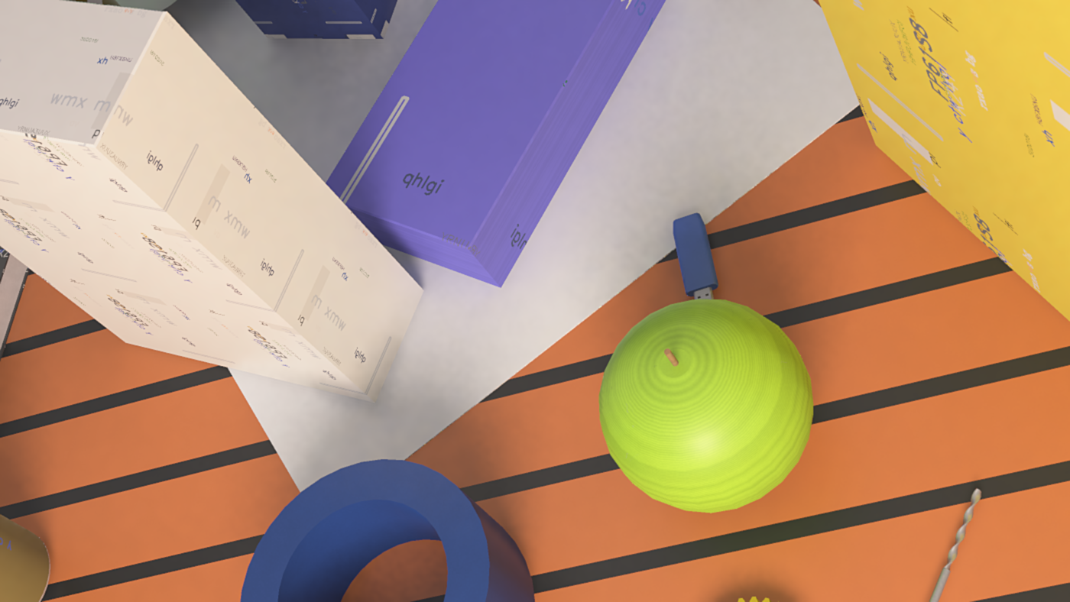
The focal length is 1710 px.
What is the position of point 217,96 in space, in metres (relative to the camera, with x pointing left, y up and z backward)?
(0.121, 0.078, -0.654)

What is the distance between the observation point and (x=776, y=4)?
0.802 metres

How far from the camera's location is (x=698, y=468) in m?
0.640

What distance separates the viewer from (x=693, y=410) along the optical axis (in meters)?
0.635

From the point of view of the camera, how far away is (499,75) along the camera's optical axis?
0.796m

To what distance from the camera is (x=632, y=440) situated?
649 millimetres

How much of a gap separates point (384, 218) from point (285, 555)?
0.166 m

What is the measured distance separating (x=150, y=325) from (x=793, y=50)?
1.068ft

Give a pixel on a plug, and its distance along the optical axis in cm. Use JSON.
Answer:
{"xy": [695, 257], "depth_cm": 74.8}

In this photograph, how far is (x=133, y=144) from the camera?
0.619m

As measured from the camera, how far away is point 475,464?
0.748m

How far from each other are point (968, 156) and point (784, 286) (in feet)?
0.397

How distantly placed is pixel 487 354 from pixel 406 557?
9.9 centimetres

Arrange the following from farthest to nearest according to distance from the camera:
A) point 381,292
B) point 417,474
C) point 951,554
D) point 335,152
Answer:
1. point 335,152
2. point 381,292
3. point 417,474
4. point 951,554

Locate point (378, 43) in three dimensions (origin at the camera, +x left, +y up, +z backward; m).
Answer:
(0.081, 0.134, -0.888)

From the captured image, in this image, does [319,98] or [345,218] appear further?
[319,98]

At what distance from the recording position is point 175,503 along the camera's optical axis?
800 mm

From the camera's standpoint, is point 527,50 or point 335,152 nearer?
point 527,50
